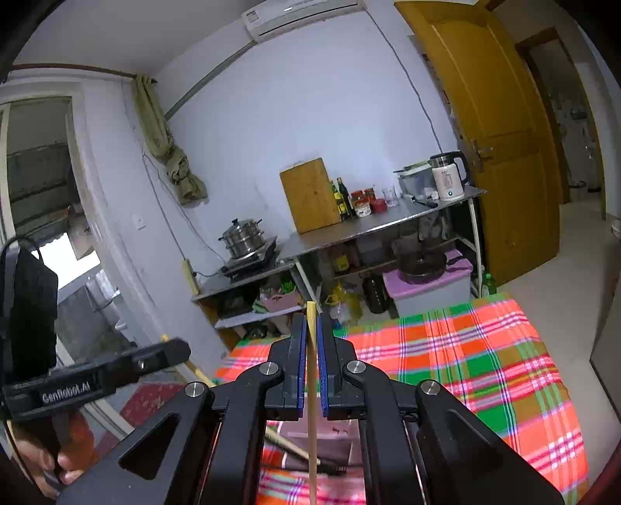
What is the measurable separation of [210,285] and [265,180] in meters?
0.803

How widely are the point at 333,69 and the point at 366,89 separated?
267 mm

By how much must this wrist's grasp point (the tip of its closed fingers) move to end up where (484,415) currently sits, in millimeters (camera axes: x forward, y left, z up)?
(82, -244, -179)

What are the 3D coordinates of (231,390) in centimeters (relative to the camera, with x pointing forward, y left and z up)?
(6.2, 2.4, -4.0)

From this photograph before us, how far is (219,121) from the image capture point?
1442 millimetres

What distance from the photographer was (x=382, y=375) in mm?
72

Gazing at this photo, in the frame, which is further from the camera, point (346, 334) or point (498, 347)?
point (346, 334)

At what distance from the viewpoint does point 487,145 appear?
3.119 ft

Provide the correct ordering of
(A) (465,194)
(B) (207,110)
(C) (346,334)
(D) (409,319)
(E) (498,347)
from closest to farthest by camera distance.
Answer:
(E) (498,347) < (D) (409,319) < (C) (346,334) < (A) (465,194) < (B) (207,110)

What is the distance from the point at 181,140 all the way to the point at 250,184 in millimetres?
714

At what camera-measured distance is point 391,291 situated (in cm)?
131.1

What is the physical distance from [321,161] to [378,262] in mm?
750

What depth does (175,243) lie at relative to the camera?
1.374m

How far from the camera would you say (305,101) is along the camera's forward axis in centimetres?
134.3

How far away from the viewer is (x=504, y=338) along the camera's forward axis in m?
0.303

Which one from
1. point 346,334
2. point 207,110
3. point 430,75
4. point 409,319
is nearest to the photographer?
point 409,319

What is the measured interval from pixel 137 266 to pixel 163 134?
36.38 inches

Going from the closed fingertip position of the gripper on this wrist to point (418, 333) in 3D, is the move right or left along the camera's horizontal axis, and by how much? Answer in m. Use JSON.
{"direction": "right", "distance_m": 0.228}

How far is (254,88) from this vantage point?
1.328m

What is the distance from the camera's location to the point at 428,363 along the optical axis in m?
0.360

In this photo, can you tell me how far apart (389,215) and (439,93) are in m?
1.024

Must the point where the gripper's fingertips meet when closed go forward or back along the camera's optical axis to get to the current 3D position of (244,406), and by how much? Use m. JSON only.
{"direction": "back", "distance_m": 0.074}

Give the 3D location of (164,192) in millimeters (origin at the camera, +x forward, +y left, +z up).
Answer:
(1360, 977, 463)

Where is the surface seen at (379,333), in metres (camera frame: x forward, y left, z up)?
(0.499, -0.156, -0.162)

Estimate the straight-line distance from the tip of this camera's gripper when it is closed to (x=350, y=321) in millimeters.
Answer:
1539

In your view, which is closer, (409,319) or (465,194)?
(409,319)

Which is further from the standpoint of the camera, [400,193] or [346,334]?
[400,193]
